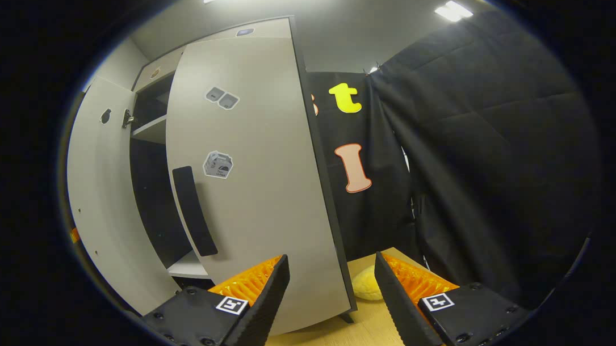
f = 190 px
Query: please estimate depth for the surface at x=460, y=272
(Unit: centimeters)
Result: 53 cm
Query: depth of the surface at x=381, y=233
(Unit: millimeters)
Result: 978 mm
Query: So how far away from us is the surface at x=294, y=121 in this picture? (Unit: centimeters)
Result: 31 cm
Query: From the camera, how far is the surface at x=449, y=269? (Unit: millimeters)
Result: 597 mm
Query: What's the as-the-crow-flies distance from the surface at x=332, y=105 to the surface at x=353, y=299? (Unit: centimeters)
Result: 111 cm
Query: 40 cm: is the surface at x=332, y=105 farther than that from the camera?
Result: yes
